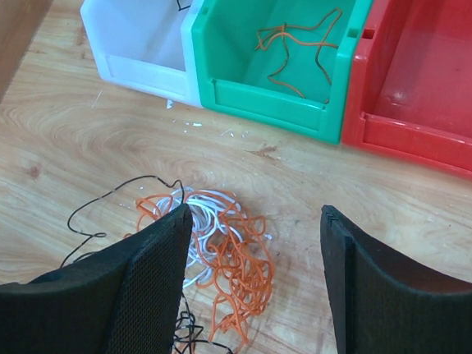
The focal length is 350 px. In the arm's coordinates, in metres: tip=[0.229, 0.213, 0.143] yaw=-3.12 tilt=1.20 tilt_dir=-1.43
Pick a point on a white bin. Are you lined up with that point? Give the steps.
White bin: at (137, 27)
Going straight down, the gripper lands at: (315, 245)
Offset right in the image ≈ -0.162 m
Offset up in the image ≈ 0.214 m
Image right, in the arm's axes = (cos(yaw), sin(yaw)) = (cos(-3.12), sin(-3.12)) = (-1.000, -0.022)
Image up, in the arm's axes = (-sin(yaw), cos(yaw)) = (0.022, -1.000)
Move = offset right × image right + offset up × image up = -0.162 × (-1.000, -0.022) + 0.214 × (0.022, -1.000) = (0.167, -0.210) m
Target = tip + move = (0.229, 0.213) + (0.167, -0.210) = (0.396, 0.003) m
Length of the move = √(0.167² + (-0.210)²) = 0.268 m
Lined up (within 0.02 m)? 0.268 ≥ 0.02, so no
